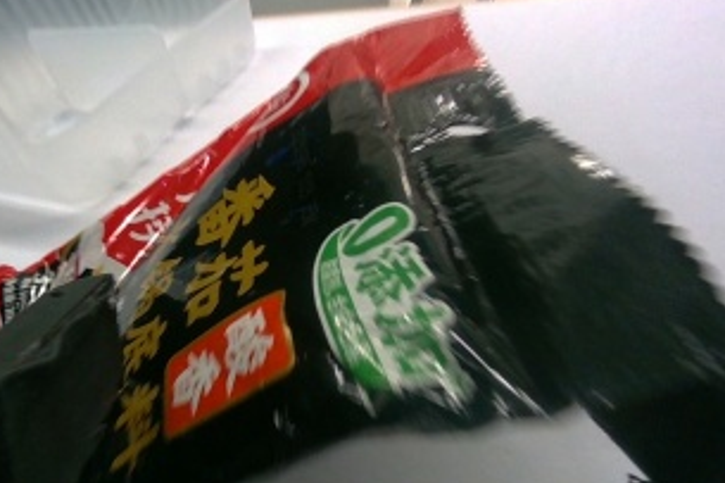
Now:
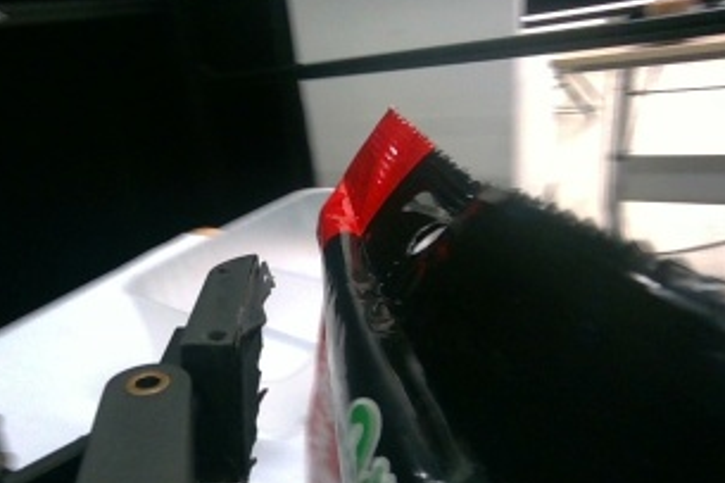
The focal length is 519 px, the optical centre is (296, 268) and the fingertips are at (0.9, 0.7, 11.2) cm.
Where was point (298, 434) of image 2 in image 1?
[108, 203]
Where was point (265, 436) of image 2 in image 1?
[70, 209]
